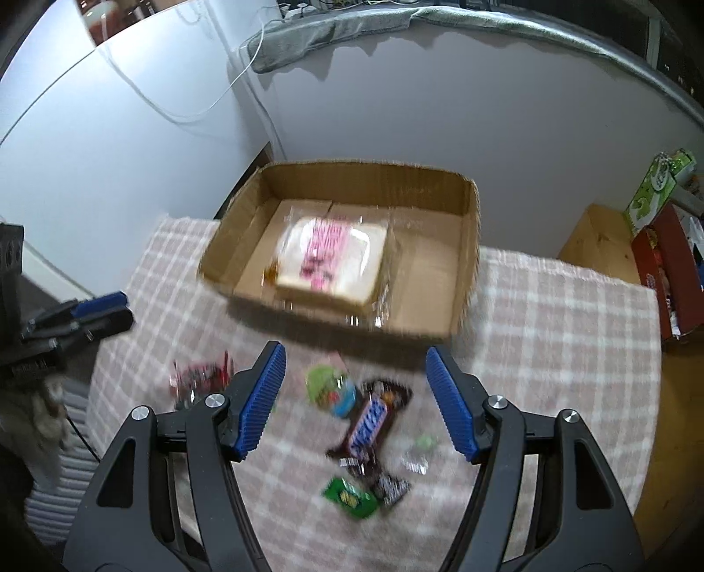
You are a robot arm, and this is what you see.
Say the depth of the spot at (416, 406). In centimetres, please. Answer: Estimated at 20.8 cm.
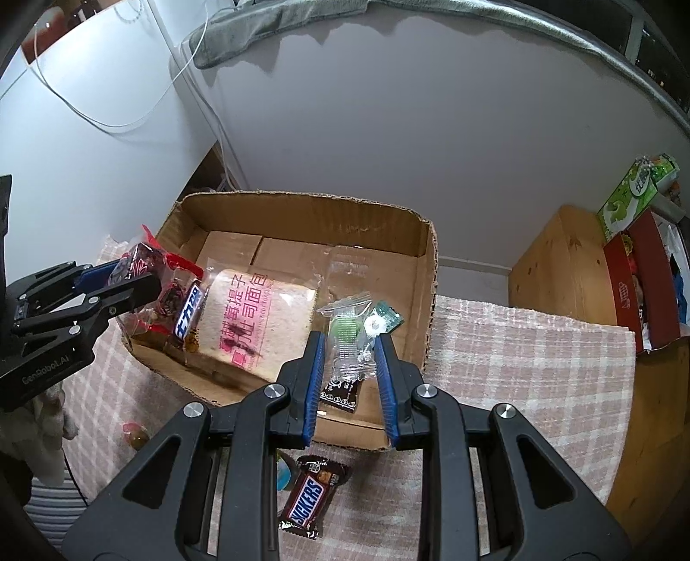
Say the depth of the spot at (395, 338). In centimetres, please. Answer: Estimated at 21.0 cm.
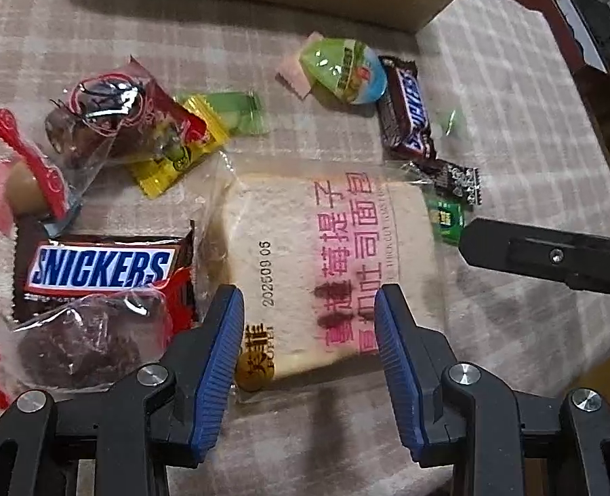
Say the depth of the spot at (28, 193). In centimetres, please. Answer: Estimated at 13.7 cm.
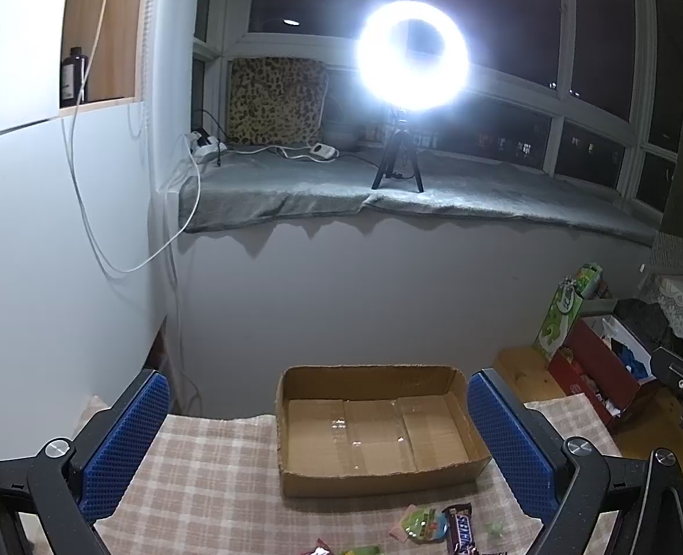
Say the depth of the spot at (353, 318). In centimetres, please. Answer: Estimated at 90.5 cm.
